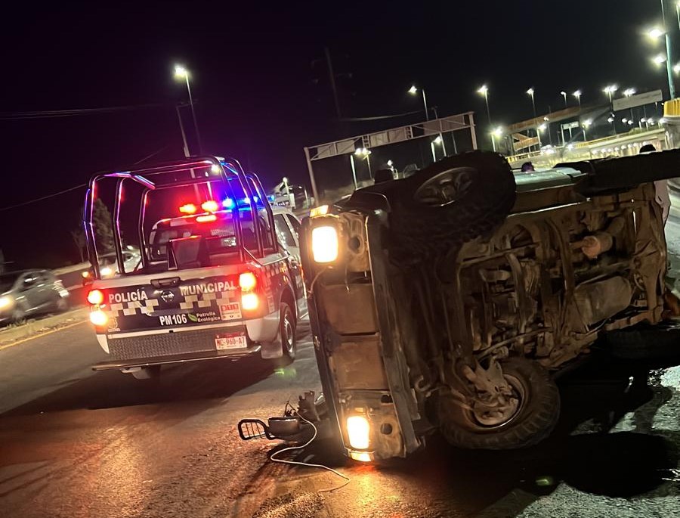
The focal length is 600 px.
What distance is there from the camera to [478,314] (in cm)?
394

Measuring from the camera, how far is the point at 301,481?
12.9 feet

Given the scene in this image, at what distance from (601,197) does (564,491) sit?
2.55 meters

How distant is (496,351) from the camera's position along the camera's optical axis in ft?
13.0

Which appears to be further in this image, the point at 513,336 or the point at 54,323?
the point at 54,323

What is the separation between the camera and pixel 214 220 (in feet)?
27.3

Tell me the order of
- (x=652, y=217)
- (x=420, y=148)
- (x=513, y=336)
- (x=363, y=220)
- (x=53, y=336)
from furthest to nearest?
(x=420, y=148), (x=53, y=336), (x=652, y=217), (x=513, y=336), (x=363, y=220)

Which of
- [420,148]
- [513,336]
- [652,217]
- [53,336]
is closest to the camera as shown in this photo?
[513,336]

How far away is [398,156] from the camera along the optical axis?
73.7 meters

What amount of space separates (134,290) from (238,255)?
63.8 inches

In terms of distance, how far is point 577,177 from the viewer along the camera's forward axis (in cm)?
454

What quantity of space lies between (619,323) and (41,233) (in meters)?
63.3

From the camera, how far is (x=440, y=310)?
3.73 m

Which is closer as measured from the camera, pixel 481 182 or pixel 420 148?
pixel 481 182

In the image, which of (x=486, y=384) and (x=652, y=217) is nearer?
(x=486, y=384)

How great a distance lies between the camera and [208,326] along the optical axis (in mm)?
6391

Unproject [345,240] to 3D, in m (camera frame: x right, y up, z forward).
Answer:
(0.03, 0.11, 3.53)

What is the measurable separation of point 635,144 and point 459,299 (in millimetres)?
38334

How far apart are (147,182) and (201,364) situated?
263 centimetres

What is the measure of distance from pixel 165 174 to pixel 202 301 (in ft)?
8.00

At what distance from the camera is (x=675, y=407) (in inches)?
162

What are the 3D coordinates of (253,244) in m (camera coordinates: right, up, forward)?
(-1.17, 0.19, 8.06)

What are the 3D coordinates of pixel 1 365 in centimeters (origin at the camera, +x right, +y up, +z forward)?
(-556, -175, 977)
